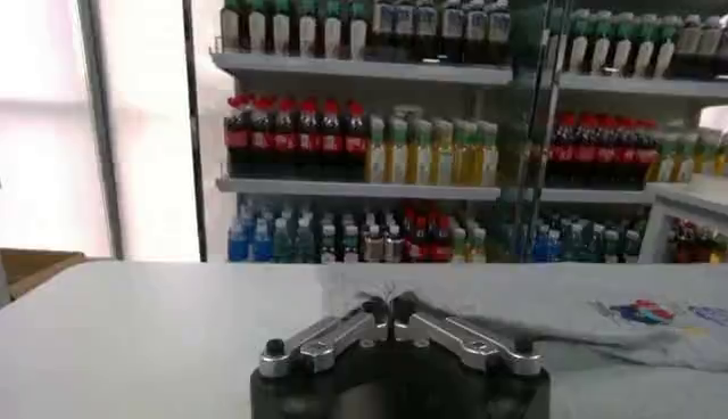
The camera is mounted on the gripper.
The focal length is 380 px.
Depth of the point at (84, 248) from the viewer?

Approx. 1815 millimeters.

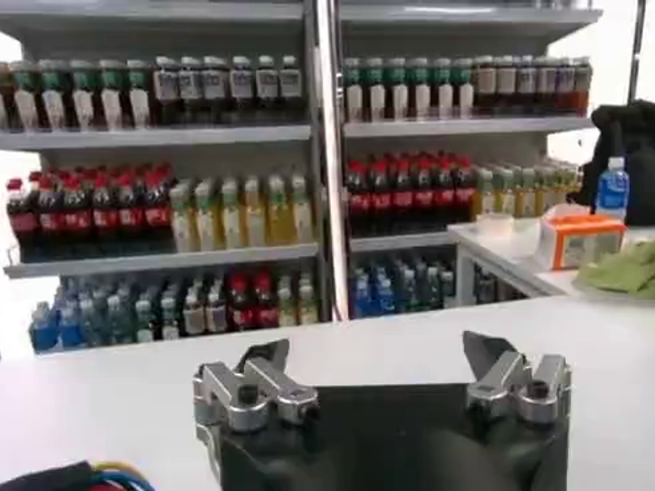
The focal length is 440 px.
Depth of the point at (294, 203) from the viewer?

Approx. 1384 millimeters.

